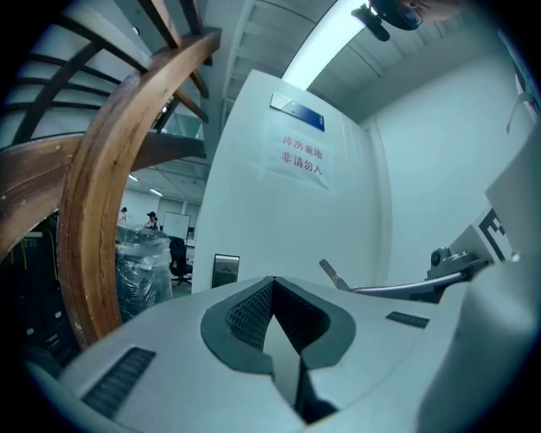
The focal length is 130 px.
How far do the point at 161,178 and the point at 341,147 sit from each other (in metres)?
4.12

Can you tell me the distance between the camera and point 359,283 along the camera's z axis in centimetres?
50.9

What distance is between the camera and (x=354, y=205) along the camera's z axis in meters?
0.53

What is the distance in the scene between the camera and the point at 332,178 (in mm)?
494

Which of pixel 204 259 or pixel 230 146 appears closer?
pixel 204 259

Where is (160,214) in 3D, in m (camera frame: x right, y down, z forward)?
(-3.506, -0.042, 3.252)

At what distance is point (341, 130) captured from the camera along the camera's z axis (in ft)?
1.86

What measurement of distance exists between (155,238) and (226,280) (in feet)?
2.63

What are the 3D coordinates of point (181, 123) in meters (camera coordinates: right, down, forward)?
(-2.073, -2.119, 2.167)

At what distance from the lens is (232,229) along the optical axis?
34.6cm

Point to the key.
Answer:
[331,272]

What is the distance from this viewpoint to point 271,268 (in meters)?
0.37

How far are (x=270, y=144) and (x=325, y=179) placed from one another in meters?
0.25

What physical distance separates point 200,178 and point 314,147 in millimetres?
3213

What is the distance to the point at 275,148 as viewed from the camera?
1.363 feet

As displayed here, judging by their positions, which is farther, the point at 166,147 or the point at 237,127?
the point at 166,147

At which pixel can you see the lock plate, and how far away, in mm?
(226, 271), 323 mm

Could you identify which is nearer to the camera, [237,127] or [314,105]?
[237,127]

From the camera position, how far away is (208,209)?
0.33 m
